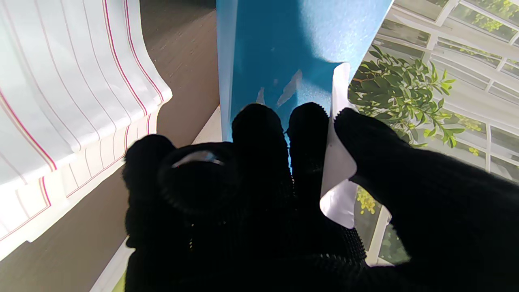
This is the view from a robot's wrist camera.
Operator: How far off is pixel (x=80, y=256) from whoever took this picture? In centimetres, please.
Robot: Its depth is about 32.6 centimetres.
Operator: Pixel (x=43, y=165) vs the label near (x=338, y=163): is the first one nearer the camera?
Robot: No
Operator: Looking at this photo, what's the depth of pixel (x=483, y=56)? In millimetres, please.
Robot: 619 millimetres or so.
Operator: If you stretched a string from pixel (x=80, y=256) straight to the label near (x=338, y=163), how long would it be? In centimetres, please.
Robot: approx 41.9 centimetres
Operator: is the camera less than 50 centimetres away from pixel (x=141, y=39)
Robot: Yes
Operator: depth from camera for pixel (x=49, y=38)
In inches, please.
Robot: The depth is 6.1 inches.
